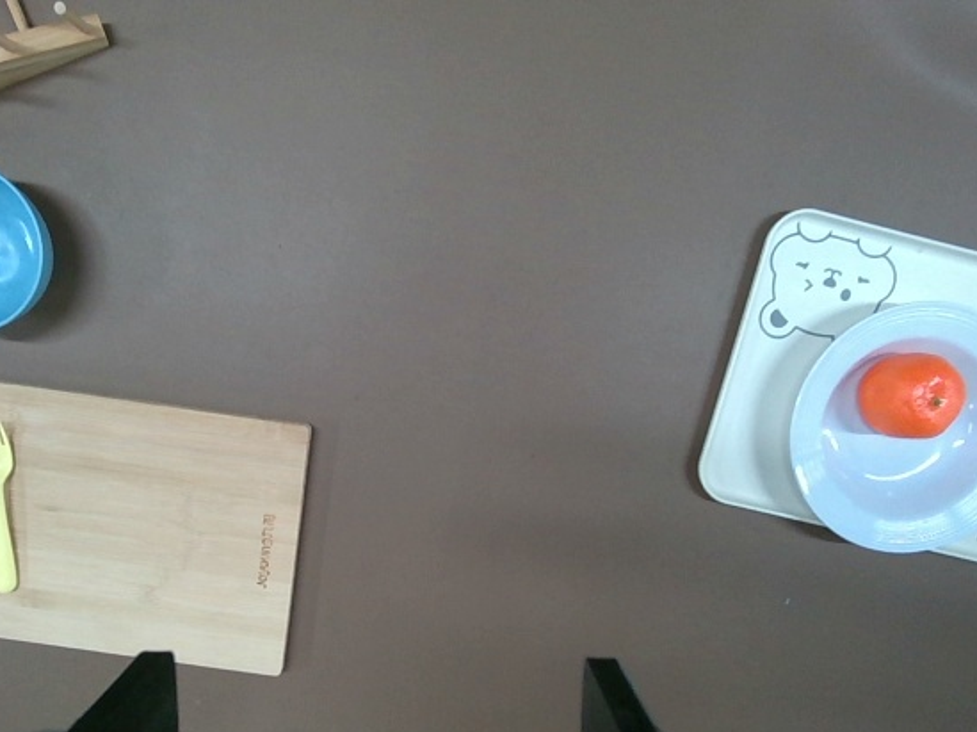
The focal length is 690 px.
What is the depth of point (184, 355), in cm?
60.9
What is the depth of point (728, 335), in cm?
61.3
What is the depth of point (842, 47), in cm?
57.7
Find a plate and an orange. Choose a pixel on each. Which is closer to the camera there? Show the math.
Plate: at (896, 513), depth ≈ 62.2 cm
Orange: at (912, 394), depth ≈ 56.5 cm
Depths: 56.5 < 62.2
Closer to the camera: orange
